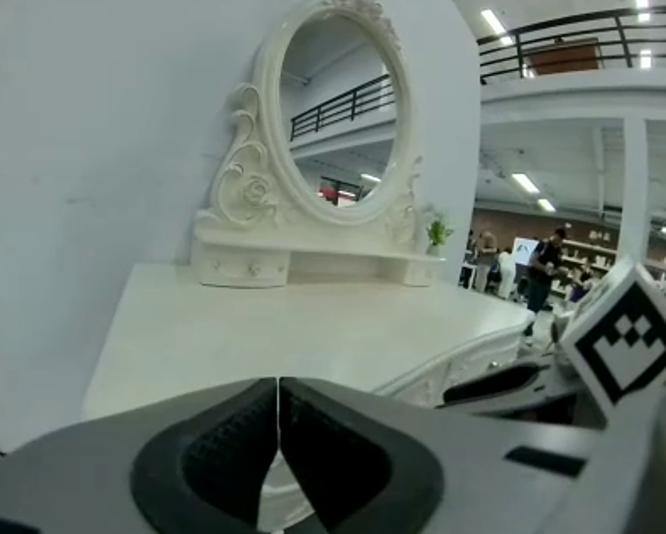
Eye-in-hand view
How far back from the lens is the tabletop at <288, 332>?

Approx. 331 mm

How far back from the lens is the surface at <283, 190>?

Approx. 574 mm

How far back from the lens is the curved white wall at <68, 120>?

Approx. 286 mm

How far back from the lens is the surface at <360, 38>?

Approx. 639 mm

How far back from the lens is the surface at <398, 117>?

Approx. 788 mm

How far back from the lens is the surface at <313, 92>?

Approx. 596 mm

